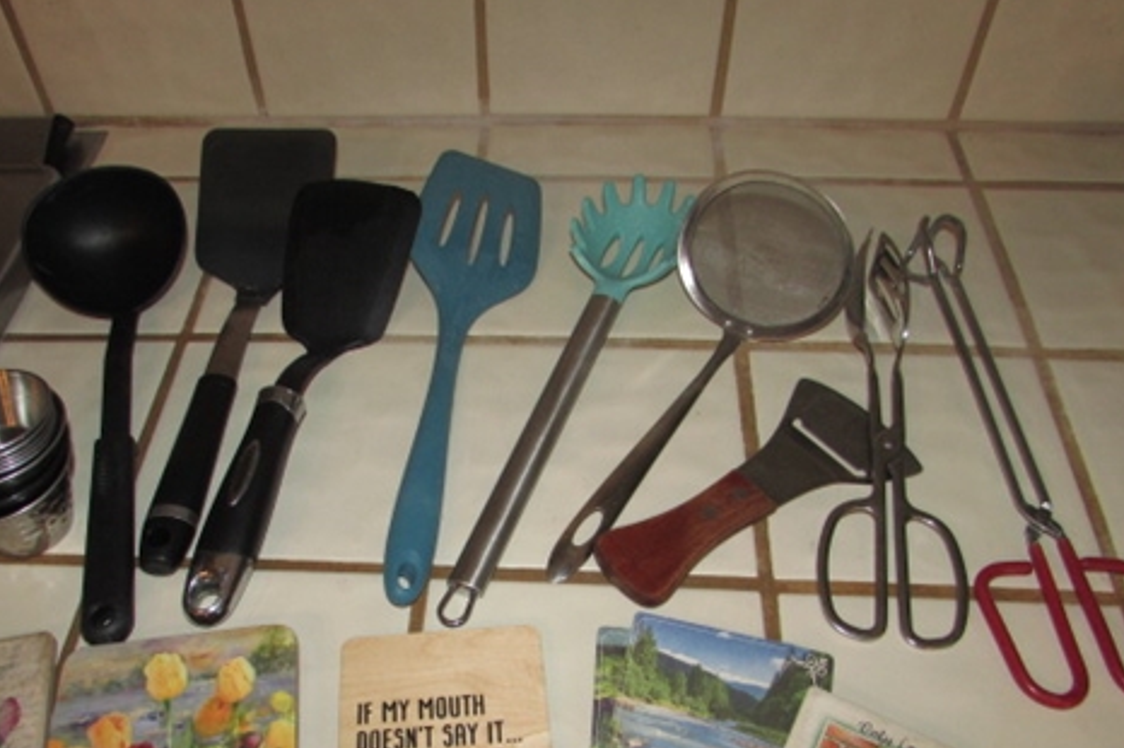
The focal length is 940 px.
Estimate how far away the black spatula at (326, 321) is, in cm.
59.0
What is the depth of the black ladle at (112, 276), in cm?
62.6
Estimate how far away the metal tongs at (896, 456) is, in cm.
52.1
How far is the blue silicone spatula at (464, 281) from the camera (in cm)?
62.0
